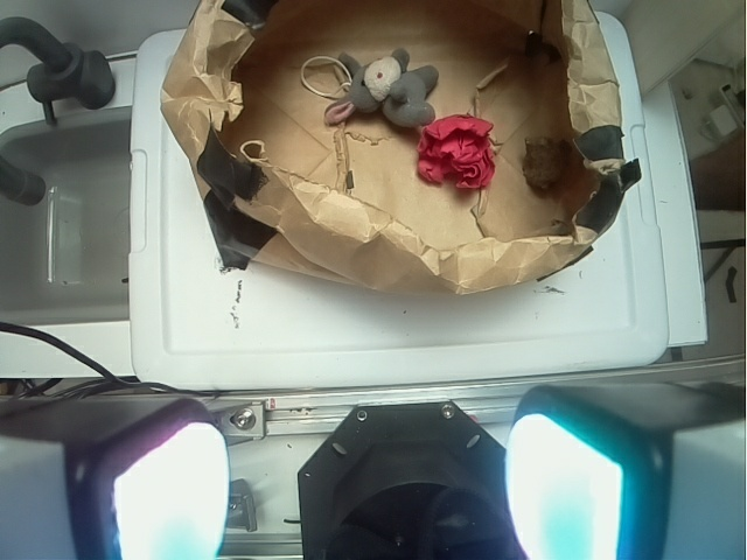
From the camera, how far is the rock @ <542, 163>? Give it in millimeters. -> About 272 millimeters from the camera.
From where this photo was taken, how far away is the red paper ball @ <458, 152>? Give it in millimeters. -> Around 262 millimeters.
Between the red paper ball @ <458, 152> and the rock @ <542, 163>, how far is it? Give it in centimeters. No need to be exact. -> 6 centimeters
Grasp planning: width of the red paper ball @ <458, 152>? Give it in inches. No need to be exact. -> 2 inches or so.
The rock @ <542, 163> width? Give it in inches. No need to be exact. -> Looks like 1 inch.
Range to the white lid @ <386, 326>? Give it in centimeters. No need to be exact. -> About 29 centimeters.
